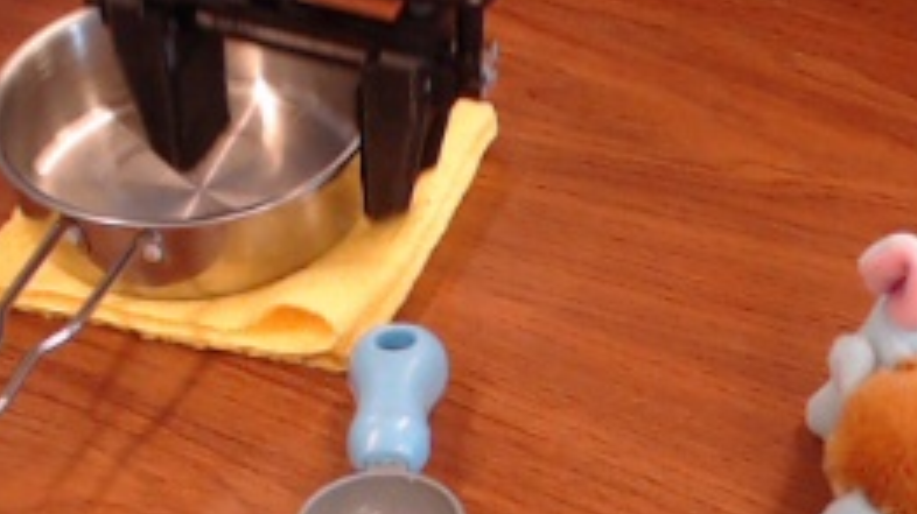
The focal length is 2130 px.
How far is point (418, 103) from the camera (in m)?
0.488
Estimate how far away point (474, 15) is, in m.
0.480
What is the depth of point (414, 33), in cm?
48.3
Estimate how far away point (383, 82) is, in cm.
48.4
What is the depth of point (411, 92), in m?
0.484
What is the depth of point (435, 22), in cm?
48.3
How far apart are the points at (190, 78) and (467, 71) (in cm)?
7.6
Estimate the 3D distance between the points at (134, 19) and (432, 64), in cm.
7.1
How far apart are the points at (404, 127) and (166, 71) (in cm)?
6.0
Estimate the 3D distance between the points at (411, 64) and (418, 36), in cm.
0.8
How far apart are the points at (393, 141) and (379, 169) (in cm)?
1.1
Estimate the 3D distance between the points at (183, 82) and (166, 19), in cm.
2.2
